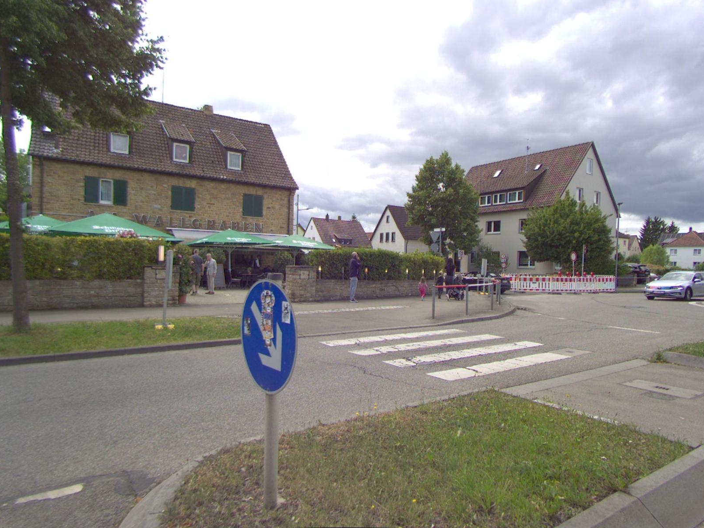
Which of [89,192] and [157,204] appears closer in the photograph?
[89,192]

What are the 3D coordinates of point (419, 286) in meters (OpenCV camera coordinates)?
(2.75, 0.87, 17.66)

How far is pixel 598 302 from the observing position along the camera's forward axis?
17.9 m

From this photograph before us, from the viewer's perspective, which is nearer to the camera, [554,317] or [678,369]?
[678,369]

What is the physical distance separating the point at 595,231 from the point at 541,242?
3885mm

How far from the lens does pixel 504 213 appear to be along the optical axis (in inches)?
1667

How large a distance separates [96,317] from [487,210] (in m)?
39.7

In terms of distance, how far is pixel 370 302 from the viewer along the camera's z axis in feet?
49.0

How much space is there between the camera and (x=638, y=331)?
10445 millimetres

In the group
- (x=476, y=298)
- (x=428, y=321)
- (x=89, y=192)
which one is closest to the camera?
(x=428, y=321)

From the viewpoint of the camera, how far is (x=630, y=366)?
6.66 meters

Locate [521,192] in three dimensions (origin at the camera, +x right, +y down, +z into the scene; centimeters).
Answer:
(1596, -651, 4122)

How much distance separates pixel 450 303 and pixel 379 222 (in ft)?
148

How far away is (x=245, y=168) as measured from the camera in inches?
1160

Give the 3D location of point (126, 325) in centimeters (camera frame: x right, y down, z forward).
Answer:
(-471, 124, 897)

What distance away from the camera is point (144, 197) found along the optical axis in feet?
83.4

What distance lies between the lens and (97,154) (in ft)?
79.0

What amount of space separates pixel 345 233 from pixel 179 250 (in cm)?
6281

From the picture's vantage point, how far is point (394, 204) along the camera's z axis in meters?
59.3

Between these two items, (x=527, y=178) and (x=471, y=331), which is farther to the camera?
(x=527, y=178)

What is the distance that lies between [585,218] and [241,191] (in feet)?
82.8

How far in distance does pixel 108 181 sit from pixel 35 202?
3626 millimetres

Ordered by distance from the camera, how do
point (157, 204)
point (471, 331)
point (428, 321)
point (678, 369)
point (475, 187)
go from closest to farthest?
point (678, 369), point (471, 331), point (428, 321), point (157, 204), point (475, 187)
